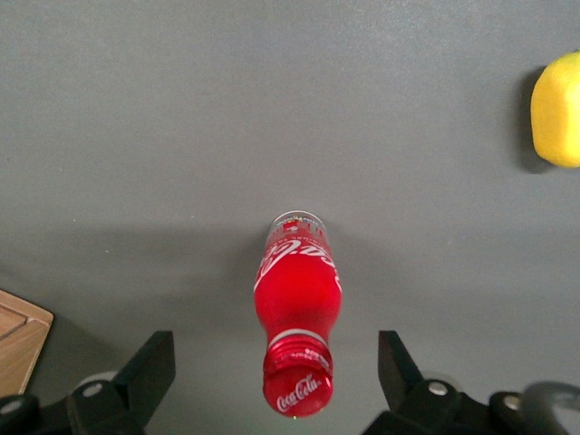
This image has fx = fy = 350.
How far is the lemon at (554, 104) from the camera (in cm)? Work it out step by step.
True size ≈ 7.7 cm
Edge pixels: (554, 60), (554, 164)
Apparent size = 164 − 60 = 104 px
Distance from the camera = focal length × true size / apparent size = 350 × 7.7 / 104 = 25.9 cm
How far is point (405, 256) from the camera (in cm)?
31.8
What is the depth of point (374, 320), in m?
0.334
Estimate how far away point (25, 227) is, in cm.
31.1
